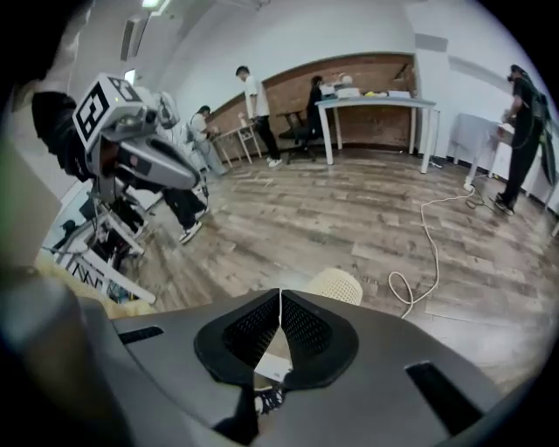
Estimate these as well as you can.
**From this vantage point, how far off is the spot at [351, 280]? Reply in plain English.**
The spot at [351, 280] is at a depth of 1.3 feet.

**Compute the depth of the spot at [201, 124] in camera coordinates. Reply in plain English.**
In this image, the depth of the spot at [201, 124] is roughly 5.5 feet.

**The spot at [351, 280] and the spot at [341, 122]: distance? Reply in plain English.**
The real-world distance between the spot at [351, 280] and the spot at [341, 122] is approximately 7.1 feet.

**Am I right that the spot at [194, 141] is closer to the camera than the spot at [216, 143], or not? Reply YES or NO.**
YES

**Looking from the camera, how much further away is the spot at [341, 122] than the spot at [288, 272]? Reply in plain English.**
Seen from the camera, the spot at [341, 122] lies further off than the spot at [288, 272] by about 3.0 feet.

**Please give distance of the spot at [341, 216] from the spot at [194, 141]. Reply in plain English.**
The 3D distance between the spot at [341, 216] and the spot at [194, 141] comes to 8.3 feet.

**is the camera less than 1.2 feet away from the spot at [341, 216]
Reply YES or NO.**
NO

